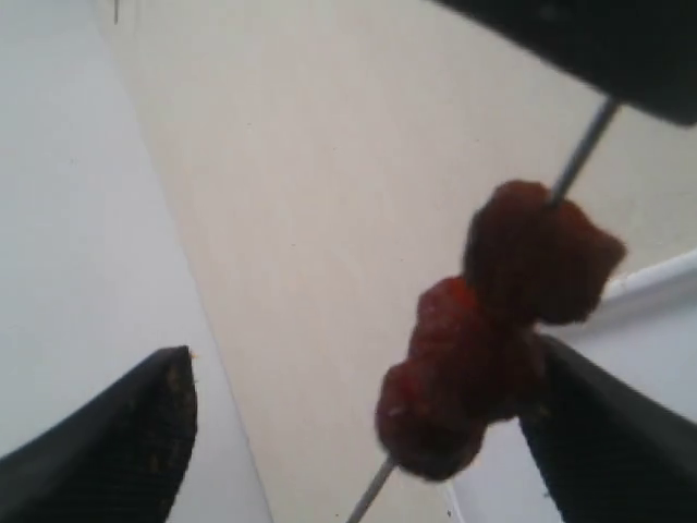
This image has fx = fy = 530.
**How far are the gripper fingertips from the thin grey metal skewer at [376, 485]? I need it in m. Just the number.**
0.26

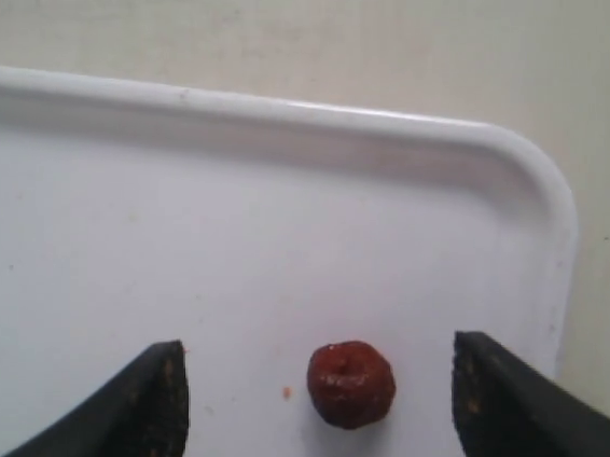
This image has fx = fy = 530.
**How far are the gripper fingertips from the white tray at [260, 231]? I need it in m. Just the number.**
0.06

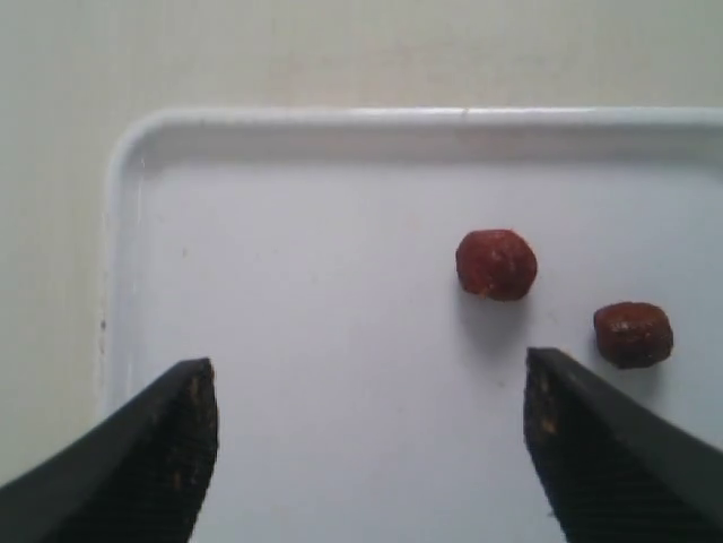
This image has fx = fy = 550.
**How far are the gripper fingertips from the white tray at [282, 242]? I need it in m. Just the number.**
0.12

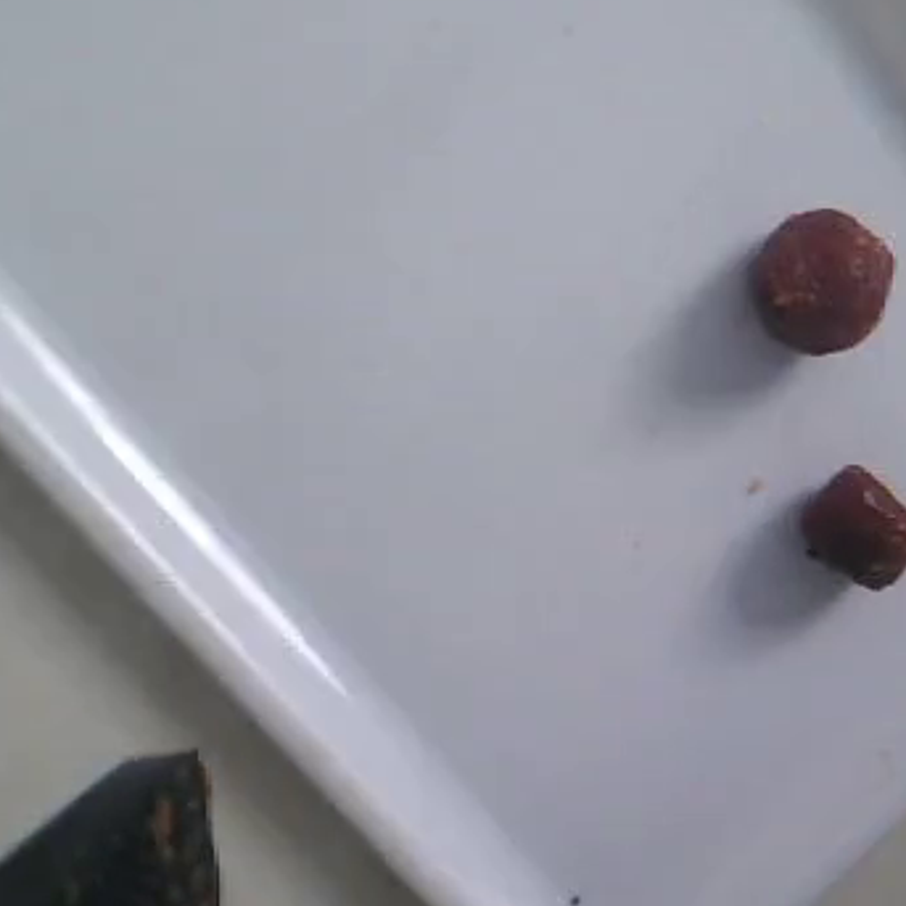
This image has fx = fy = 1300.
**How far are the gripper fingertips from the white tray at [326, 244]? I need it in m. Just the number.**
0.16

